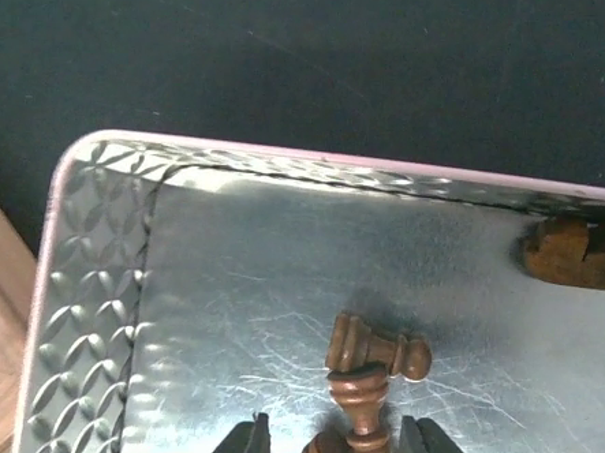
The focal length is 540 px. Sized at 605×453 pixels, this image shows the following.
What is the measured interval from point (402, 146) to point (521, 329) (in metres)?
0.060

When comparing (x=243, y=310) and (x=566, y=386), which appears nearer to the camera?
(x=566, y=386)

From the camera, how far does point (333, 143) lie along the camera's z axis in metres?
0.158

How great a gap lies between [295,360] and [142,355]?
0.048m

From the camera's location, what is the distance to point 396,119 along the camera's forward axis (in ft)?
0.505

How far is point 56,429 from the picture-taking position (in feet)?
0.433

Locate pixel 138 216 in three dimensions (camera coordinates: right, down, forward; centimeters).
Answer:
(-4.7, -0.3, 15.7)

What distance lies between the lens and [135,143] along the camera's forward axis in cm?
12.1

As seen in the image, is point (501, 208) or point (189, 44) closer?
point (501, 208)

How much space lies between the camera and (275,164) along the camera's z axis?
0.130 m

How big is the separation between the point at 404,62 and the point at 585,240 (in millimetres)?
70

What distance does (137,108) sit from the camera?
0.565 feet

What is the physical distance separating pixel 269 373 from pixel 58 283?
0.209ft

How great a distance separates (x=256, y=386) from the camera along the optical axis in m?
0.156

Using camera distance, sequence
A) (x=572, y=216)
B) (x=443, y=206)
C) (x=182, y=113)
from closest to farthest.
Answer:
1. (x=572, y=216)
2. (x=443, y=206)
3. (x=182, y=113)

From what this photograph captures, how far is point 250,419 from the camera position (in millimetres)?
156

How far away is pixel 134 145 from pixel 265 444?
0.073 m

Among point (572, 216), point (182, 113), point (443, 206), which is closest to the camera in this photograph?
point (572, 216)

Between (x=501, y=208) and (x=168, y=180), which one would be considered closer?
(x=501, y=208)

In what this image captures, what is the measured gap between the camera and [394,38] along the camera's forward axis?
0.510 ft

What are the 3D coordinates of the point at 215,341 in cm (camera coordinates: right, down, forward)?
(-2.6, 3.5, 15.9)

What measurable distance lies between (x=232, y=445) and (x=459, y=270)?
89mm

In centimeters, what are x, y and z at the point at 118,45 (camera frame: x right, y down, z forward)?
(-5.8, -5.7, 17.5)
